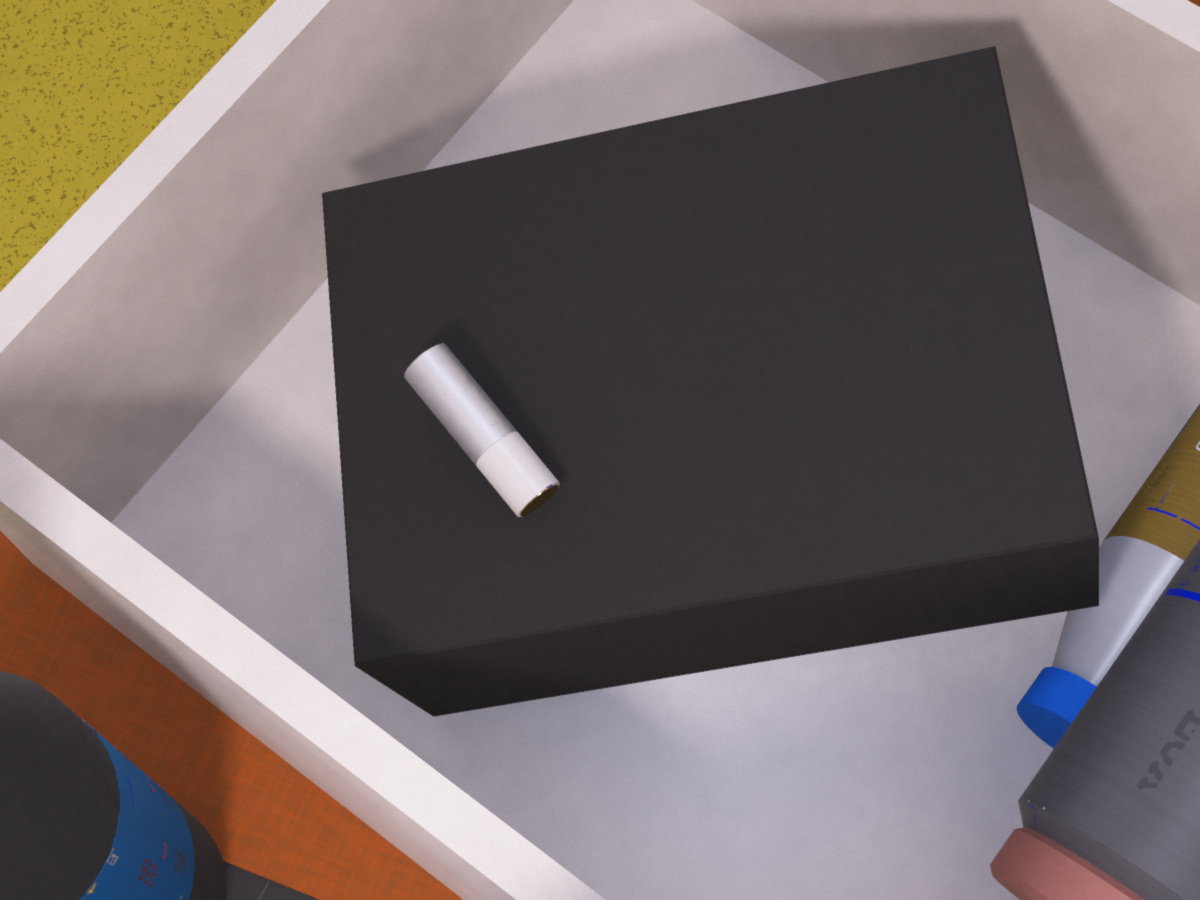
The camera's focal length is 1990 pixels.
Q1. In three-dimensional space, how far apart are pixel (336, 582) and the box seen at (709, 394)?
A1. The real-world distance between pixel (336, 582) and the box seen at (709, 394) is approximately 14.8 centimeters.

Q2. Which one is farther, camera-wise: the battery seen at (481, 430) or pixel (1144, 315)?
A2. Ranking the battery seen at (481, 430) and pixel (1144, 315) by depth, the farther comes out as pixel (1144, 315).

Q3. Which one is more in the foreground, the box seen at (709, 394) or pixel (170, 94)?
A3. Of the box seen at (709, 394) and pixel (170, 94), the camera is closer to the box seen at (709, 394).

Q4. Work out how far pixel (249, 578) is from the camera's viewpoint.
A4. The estimated depth of pixel (249, 578) from the camera is 61.5 centimeters.

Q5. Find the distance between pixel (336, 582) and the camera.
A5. The z-distance from the camera to pixel (336, 582) is 61.3 centimeters.

